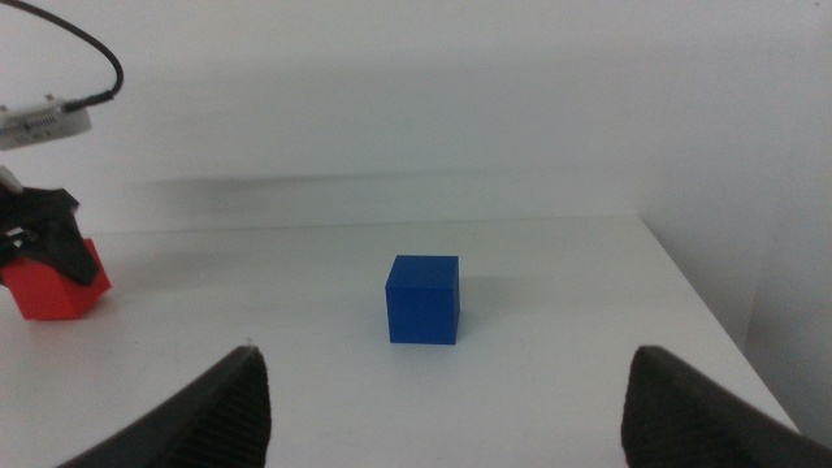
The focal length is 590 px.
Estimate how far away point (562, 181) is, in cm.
62.9
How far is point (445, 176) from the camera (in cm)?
63.2
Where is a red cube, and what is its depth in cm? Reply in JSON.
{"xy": [53, 299], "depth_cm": 48.6}
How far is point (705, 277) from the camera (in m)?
0.67
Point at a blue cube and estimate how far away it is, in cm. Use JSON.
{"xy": [423, 281], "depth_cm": 42.5}
